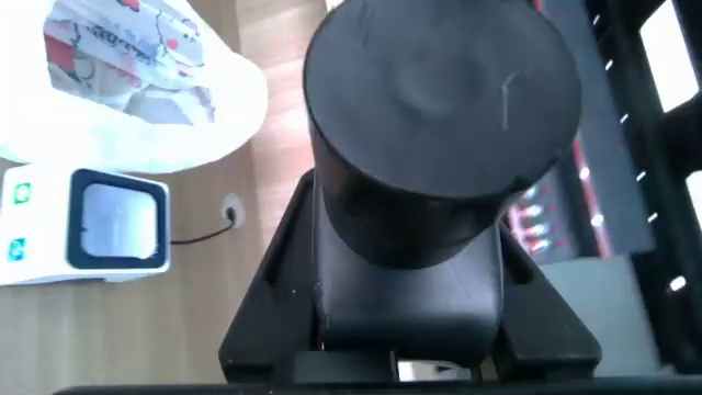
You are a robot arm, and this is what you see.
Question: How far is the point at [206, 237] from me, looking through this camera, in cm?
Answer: 51.4

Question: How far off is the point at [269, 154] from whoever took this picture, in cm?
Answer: 67.2

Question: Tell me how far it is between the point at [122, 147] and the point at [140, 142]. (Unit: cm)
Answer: 2.1

